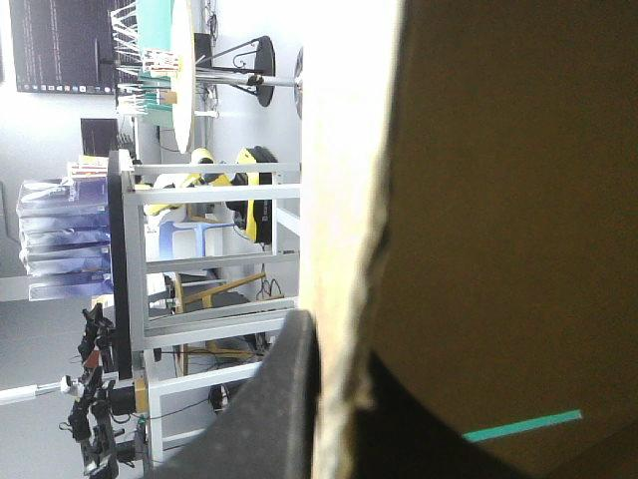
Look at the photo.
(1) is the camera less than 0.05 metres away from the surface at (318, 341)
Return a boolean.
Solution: False
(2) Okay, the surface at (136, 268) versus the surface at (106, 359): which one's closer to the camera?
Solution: surface at (136, 268)
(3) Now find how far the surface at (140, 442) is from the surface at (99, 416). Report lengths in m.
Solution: 0.42
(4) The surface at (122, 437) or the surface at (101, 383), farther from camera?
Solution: surface at (122, 437)
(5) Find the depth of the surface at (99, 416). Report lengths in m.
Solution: 2.11
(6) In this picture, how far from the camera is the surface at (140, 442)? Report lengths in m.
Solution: 2.44
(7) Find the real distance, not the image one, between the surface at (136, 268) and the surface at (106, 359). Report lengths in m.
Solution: 0.65
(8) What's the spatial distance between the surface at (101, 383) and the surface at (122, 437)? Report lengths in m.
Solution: 0.54
